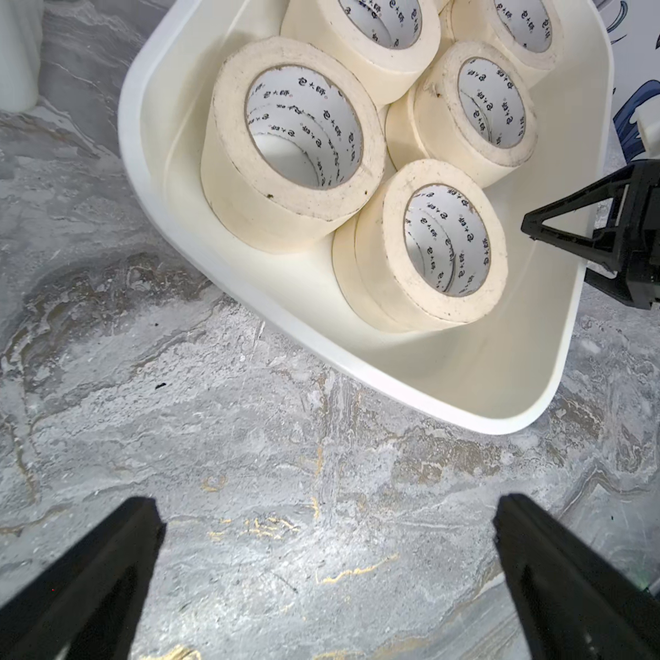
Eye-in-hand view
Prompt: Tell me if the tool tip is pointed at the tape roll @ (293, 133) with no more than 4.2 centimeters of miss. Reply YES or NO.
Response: NO

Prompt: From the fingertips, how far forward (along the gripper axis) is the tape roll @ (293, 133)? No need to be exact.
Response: The axial distance from the jaws to the tape roll @ (293, 133) is 0.23 meters.

